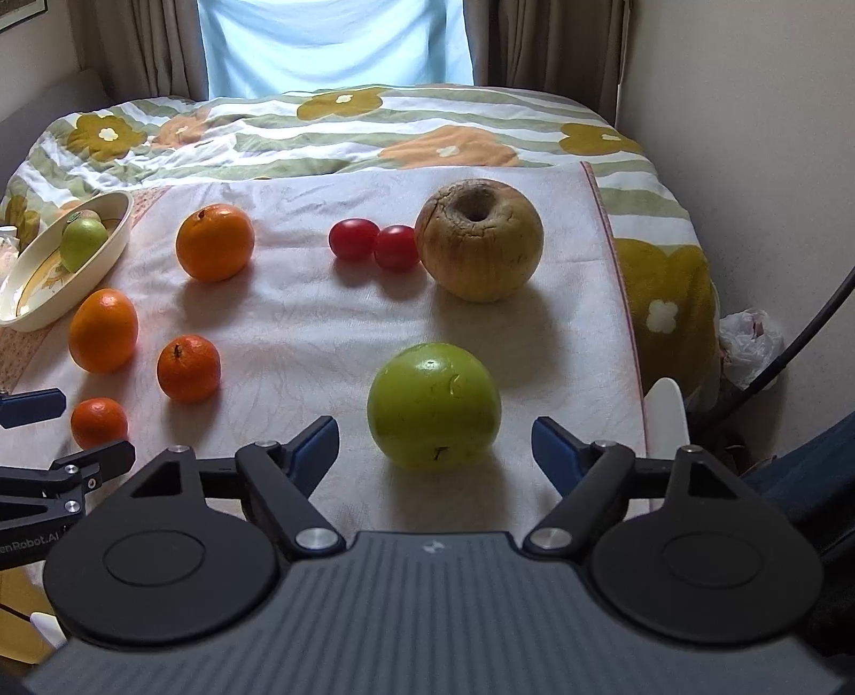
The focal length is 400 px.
If the robot picked up the green apple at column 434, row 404 and carried it over to the pale blue cloth at column 262, row 47, would it move up or down in the image?
Options: up | down
=> up
In the picture, would the green apple be moved right or left to get to the pale blue cloth at column 262, row 47?
Options: left | right
=> left
Would carrying the green apple to the pale blue cloth at column 262, row 47 move it farther from the camera or closer to the camera?
Options: farther | closer
=> farther
Based on the photo, is the green apple narrow enough to grip with fingers that open to 10 cm?
Options: Yes | No
=> Yes
